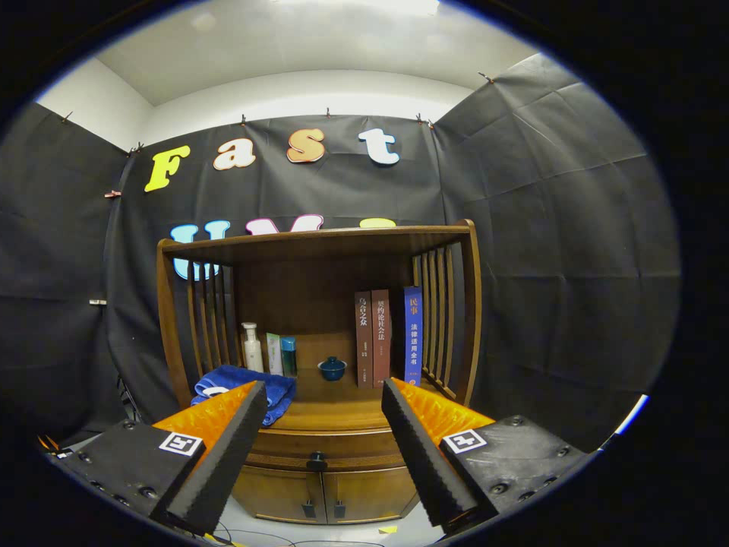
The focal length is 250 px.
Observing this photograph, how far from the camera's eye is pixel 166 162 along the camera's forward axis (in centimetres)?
100.6

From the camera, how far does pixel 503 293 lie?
887 mm

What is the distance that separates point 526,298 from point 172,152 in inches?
80.21

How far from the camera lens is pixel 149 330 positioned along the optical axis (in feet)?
2.882

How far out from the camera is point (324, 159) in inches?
45.46

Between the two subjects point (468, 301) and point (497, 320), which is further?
point (497, 320)

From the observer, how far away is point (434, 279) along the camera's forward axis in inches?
22.62

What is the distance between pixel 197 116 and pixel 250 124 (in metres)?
0.528

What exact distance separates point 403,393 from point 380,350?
43.6 centimetres

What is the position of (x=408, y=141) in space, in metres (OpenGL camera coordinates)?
(0.288, 0.875, -1.249)

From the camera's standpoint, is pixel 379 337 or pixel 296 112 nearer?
pixel 379 337

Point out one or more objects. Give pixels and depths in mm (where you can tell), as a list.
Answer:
- counter (333, 416): 393 mm
- wooden cabinet (318, 486)

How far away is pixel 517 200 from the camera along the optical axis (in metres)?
0.834

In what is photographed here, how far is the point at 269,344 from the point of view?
0.589m

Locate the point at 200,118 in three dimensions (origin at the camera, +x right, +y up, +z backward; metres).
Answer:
(-1.059, 1.284, -1.103)

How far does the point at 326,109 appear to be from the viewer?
1236 mm

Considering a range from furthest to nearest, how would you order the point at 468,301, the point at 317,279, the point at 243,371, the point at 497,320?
1. the point at 497,320
2. the point at 317,279
3. the point at 243,371
4. the point at 468,301

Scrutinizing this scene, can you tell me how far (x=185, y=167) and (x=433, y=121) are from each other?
5.208ft
